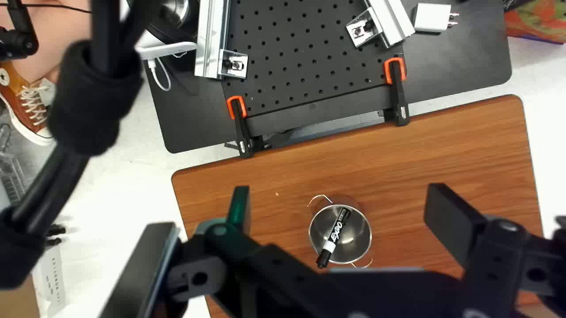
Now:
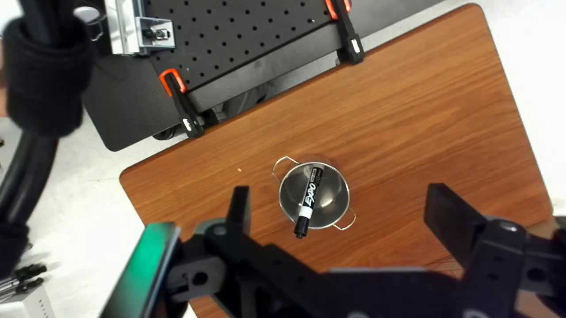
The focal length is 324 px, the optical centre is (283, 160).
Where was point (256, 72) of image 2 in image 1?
[310, 113]
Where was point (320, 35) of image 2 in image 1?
[373, 94]
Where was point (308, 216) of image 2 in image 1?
[331, 250]
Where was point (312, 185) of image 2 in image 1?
[339, 224]
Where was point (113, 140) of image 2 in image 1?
[173, 143]
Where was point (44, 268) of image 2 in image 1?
[63, 230]
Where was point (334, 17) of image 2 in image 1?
[389, 81]
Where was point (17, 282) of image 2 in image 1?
hidden
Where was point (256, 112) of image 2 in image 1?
[303, 148]
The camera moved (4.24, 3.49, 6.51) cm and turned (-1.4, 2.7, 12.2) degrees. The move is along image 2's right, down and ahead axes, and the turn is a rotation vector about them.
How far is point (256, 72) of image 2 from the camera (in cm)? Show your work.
Match in image 1: (310, 113)
Lens distortion: small
Corrected for the turn = (310, 113) rotated by (1.4, -2.7, -12.2) degrees = (283, 102)
Shift in y = 102 - 72 = 30 px
Pixels from centre = 102 - 160 = -58 px
Depth = (focal length * move down - pixels from centre * move ahead) / shift = (324 * 3.49 - (-58) * 6.51) / 30 = (1130.76 - (-377.58)) / 30 = 1508.34 / 30 = 50.3 cm
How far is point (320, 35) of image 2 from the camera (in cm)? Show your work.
Match in image 1: (373, 94)
Lens distortion: small
Corrected for the turn = (373, 94) rotated by (1.4, -2.7, -12.2) degrees = (341, 71)
Shift in y = 71 - 35 = 36 px
Pixels from centre = 71 - 160 = -89 px
Depth = (focal length * move down - pixels from centre * move ahead) / shift = (324 * 3.49 - (-89) * 6.51) / 36 = (1130.76 - (-579.39)) / 36 = 1710.15 / 36 = 47.5 cm
